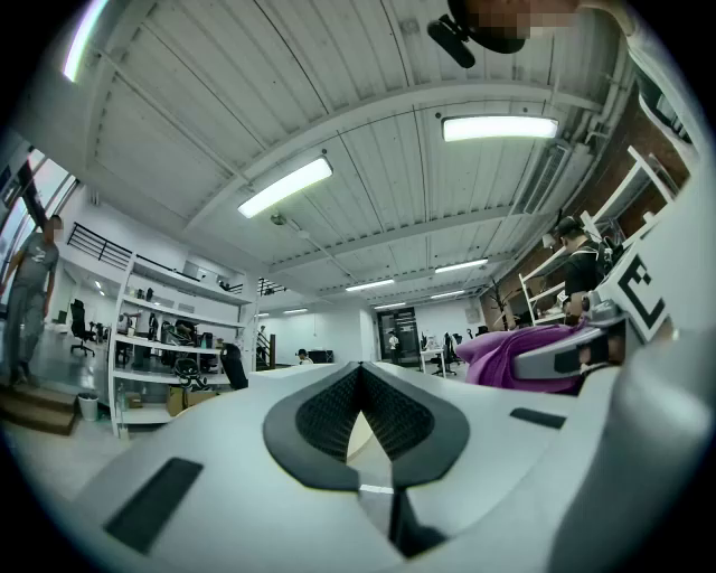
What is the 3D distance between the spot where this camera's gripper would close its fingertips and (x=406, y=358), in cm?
592.6

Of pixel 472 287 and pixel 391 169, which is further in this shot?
pixel 472 287

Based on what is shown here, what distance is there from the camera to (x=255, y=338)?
2580 mm

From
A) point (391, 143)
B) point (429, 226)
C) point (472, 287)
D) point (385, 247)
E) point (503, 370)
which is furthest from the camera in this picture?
point (472, 287)

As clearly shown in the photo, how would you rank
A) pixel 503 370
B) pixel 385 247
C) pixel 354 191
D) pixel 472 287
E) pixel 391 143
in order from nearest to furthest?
1. pixel 503 370
2. pixel 391 143
3. pixel 354 191
4. pixel 385 247
5. pixel 472 287

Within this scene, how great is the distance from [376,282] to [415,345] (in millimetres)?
2855

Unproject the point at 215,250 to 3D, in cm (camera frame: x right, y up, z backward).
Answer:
(-257.9, 55.7, -248.8)

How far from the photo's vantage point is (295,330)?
5767mm

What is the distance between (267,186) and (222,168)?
73.8 centimetres

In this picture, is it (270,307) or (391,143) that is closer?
(391,143)

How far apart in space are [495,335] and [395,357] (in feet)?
18.750

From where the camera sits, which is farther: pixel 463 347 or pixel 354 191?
pixel 354 191

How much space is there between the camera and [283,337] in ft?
19.057

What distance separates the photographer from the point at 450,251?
3.605 metres

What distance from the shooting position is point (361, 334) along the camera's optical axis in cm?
519.7

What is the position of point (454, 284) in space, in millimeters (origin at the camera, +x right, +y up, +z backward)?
(3346, -132, -5430)

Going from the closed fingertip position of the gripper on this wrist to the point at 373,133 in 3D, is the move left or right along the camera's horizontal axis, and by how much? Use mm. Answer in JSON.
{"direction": "right", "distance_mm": 134}

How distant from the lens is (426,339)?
489.8 cm

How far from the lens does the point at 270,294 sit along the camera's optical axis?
19.897 feet

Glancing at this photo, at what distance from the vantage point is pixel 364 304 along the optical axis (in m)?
5.618

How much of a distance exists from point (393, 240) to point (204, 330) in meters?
6.658

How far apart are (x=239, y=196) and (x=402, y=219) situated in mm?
2410

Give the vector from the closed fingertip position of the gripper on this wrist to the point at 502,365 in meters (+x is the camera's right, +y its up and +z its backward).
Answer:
(0.133, -0.030, -0.016)

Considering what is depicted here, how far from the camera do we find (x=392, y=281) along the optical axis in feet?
13.017

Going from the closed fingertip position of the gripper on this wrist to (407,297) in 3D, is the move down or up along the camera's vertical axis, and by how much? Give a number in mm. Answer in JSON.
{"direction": "down", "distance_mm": 500}

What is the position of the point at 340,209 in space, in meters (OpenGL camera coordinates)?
(-0.260, 1.033, -2.333)

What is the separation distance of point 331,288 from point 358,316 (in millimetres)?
1243
